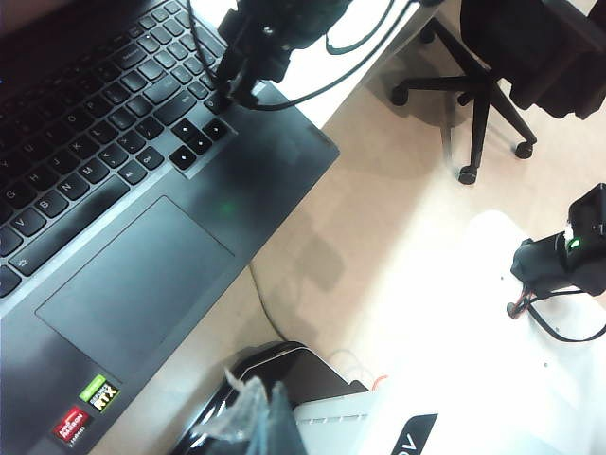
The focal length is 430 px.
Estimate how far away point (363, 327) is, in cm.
126.6
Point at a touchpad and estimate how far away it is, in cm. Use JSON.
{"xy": [123, 303], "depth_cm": 30.6}
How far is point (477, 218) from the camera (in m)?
0.544
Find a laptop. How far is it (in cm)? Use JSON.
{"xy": [144, 190], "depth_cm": 33.6}
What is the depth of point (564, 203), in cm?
184.7
